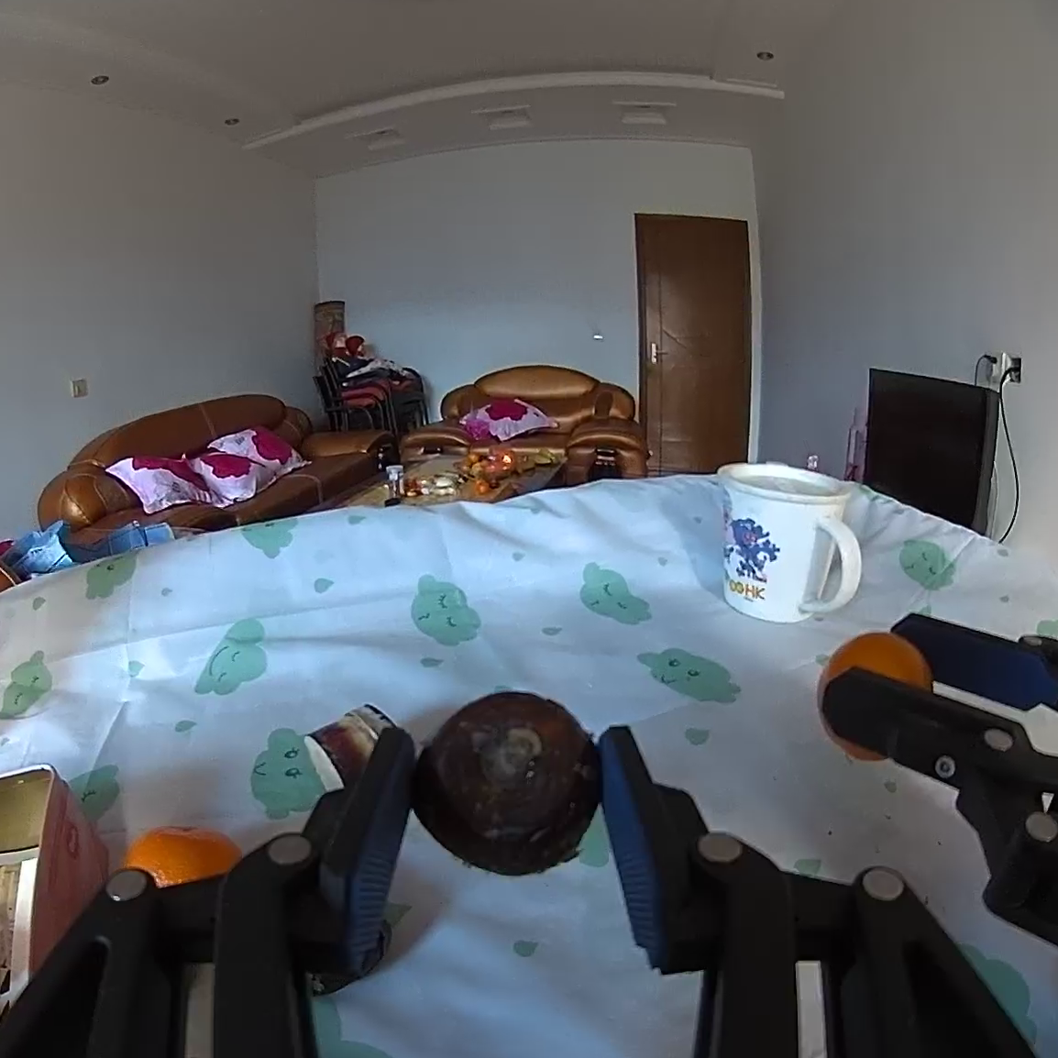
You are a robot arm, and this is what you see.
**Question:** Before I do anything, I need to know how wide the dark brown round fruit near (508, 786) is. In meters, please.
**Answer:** Close to 0.037 meters.

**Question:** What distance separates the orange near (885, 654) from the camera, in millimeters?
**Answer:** 124 millimeters.

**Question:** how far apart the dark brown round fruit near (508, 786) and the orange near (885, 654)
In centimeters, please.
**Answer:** Straight line: 10.4 centimeters.

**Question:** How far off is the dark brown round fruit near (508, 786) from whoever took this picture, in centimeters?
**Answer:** That's 10.7 centimeters.

